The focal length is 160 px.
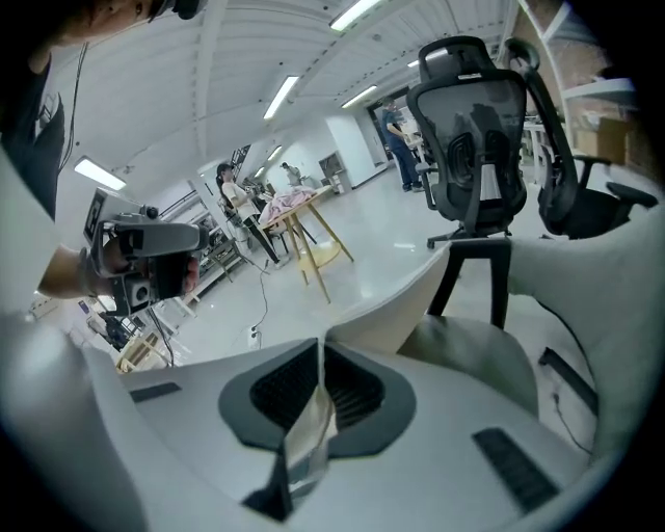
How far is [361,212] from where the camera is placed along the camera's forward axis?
2.610 metres

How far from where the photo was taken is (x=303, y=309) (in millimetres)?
1280

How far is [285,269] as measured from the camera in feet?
6.884

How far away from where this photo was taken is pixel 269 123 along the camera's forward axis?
314.2 centimetres

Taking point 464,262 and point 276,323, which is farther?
point 276,323

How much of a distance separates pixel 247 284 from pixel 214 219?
2.054m

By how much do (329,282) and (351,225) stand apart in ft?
3.908

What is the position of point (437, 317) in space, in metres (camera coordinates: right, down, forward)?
(0.265, 0.124, 0.313)

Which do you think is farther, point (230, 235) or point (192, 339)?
point (230, 235)

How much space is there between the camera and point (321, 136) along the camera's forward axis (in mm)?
3872

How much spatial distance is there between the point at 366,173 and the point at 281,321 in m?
5.330

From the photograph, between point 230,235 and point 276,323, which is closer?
point 276,323

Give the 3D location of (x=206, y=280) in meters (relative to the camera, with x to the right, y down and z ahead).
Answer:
(-2.545, 0.326, 2.890)

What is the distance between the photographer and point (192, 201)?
2730mm

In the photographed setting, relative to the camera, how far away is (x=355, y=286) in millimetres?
1233

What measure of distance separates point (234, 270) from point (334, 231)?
8.011ft

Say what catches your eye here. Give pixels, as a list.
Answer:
- cushion [404, 295]
- grey seat [468, 360]

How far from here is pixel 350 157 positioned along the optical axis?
4.278m
